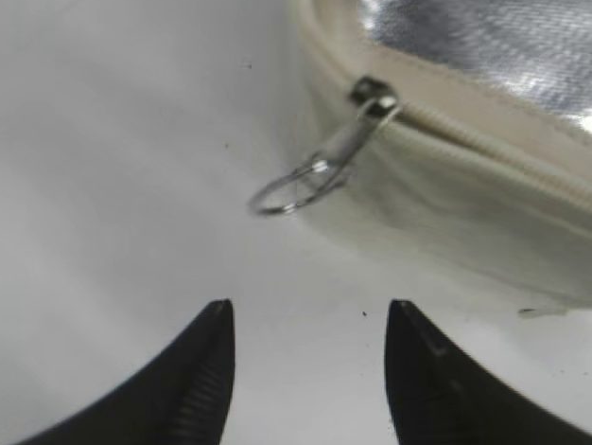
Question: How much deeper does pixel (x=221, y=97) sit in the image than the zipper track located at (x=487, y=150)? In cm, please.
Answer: 16.3 cm

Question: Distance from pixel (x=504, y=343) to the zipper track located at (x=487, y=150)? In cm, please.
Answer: 15.6 cm

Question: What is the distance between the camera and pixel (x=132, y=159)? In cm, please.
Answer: 25.8 cm

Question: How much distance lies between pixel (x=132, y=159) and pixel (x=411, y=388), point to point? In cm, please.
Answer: 20.9 cm

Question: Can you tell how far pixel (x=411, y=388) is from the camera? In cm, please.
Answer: 9.6 cm

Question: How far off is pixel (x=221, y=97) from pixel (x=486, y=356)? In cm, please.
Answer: 19.8 cm

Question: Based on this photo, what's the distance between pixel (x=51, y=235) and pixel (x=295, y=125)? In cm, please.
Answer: 14.3 cm

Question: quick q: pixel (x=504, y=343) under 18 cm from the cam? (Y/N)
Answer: N

